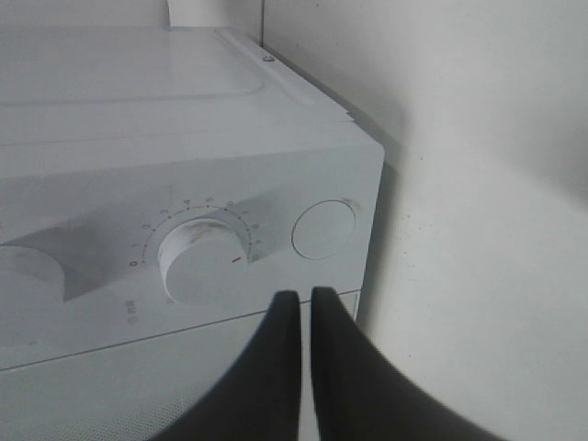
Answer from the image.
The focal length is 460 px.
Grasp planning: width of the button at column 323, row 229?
Best guess: 3.4 centimeters.

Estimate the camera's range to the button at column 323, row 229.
The button at column 323, row 229 sits about 22.4 centimeters away.

